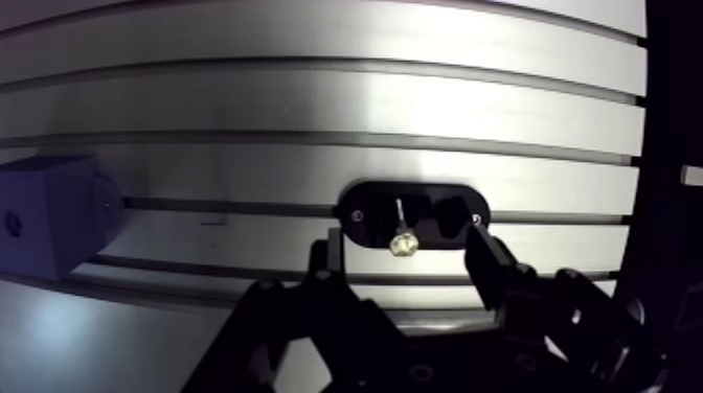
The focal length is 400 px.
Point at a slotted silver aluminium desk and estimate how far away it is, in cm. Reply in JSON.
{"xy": [313, 93], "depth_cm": 25.6}
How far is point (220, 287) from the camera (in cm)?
29.3
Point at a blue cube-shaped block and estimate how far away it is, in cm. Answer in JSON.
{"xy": [48, 214], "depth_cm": 21.1}
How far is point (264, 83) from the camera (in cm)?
25.5
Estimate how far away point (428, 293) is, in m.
0.29
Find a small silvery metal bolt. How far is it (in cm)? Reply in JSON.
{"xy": [401, 232], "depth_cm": 22.9}
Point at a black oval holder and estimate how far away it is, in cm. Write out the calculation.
Position in the image: (366, 214)
Edge pixels: (334, 214), (490, 216)
Span in the image = sqrt((490 - 334)^2 + (216 - 214)^2) = 156 px
True span: about 10.8 cm
Distance from the camera = focal length * true span / span in the image = 400 * 10.8 / 156 = 27.7 cm
